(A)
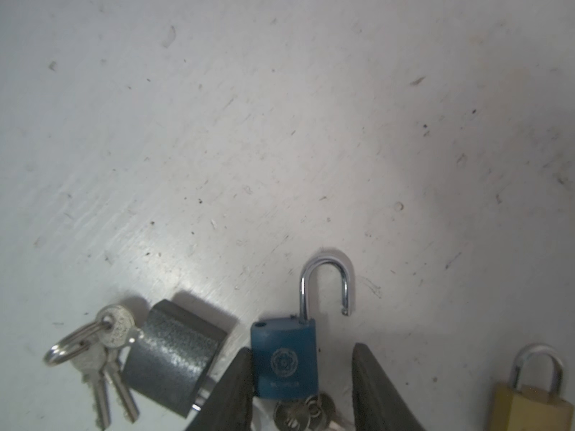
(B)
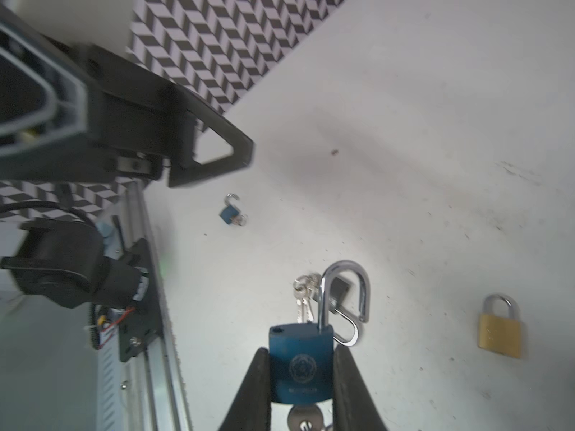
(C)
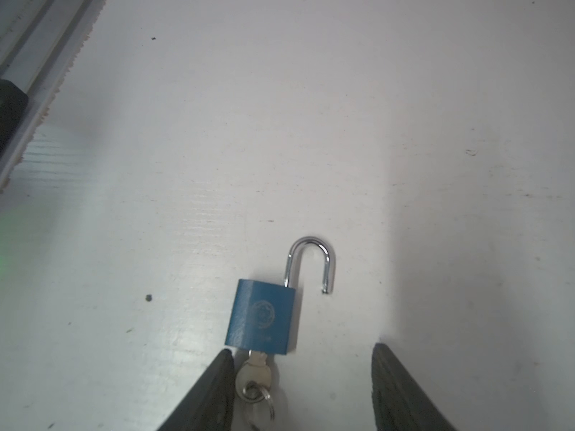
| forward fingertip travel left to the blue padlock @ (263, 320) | 0.3in |
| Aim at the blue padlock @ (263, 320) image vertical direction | up |
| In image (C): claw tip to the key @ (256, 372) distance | 0.6in |
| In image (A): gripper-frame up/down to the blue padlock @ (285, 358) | 0.4in up |
